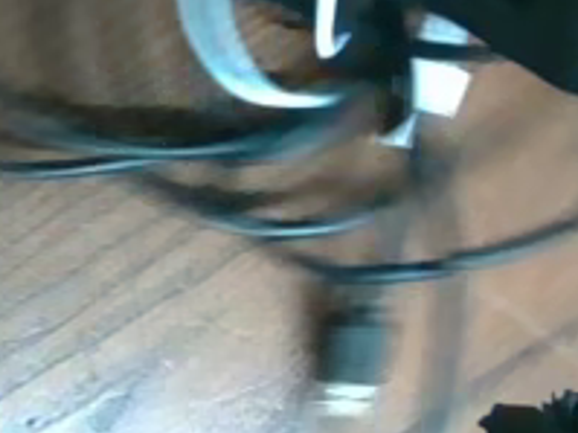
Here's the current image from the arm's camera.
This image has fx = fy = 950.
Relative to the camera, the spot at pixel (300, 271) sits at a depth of 26.3cm.
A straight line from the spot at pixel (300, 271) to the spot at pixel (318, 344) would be 2.0cm long.
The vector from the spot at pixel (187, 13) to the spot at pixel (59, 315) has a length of 8.8cm.
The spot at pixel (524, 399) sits 28.7cm from the camera.
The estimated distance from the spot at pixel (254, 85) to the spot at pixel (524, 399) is 11.7cm.
